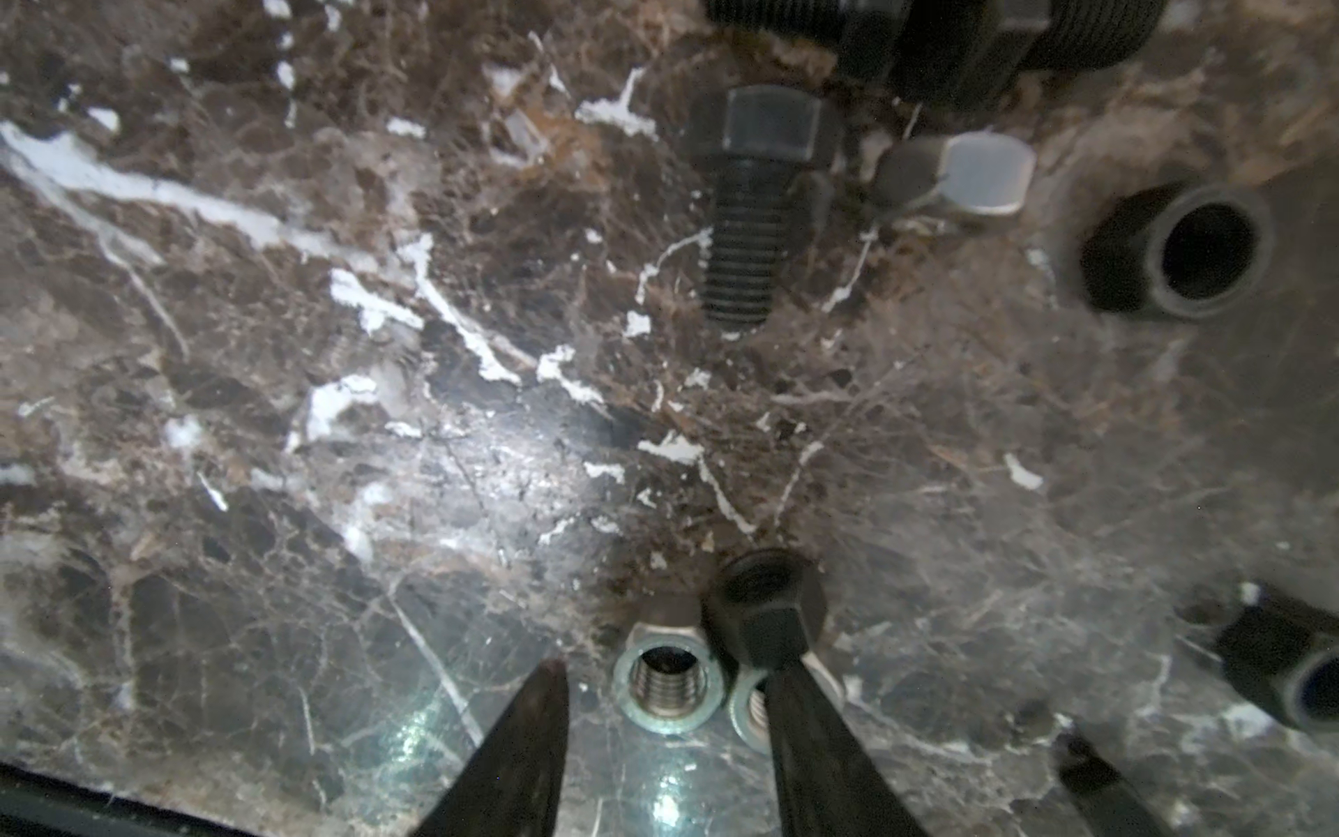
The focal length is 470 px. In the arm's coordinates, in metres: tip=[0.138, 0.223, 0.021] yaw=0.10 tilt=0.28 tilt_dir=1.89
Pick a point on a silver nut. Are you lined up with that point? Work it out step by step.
Silver nut: pixel (667, 667)
Where the gripper would land: (673, 641)
Gap right in the image ≈ -0.002 m
Gap up in the image ≈ -0.006 m
Image right, in the arm's axes = (cos(yaw), sin(yaw)) = (cos(0.10), sin(0.10)) = (0.995, 0.100)
Image up, in the arm's axes = (-sin(yaw), cos(yaw)) = (-0.100, 0.995)
Move = gap right × image right + gap up × image up = -0.002 × (0.995, 0.100) + (-0.006) × (-0.100, 0.995) = (-0.001, -0.006) m
New position = tip + move = (0.138, 0.223) + (-0.001, -0.006) = (0.137, 0.217) m
Length of the move = √((-0.001)² + (-0.006)²) = 0.006 m
Lined up (within 0.02 m)? 0.006 < 0.02, so yes
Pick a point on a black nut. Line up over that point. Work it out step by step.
Black nut: pixel (764, 608)
Where the gripper would land: (673, 641)
Gap right in the image ≈ 0.017 m
Gap up in the image ≈ 0.018 m
Image right, in the arm's axes = (cos(yaw), sin(yaw)) = (cos(0.10), sin(0.10)) = (0.995, 0.100)
Image up, in the arm's axes = (-sin(yaw), cos(yaw)) = (-0.100, 0.995)
Move = gap right × image right + gap up × image up = 0.017 × (0.995, 0.100) + 0.018 × (-0.100, 0.995) = (0.015, 0.020) m
New position = tip + move = (0.138, 0.223) + (0.015, 0.020) = (0.153, 0.243) m
Length of the move = √(0.015² + 0.020²) = 0.025 m
Lined up to begin with (within 0.02 m)? 0.025 ≥ 0.02, so no
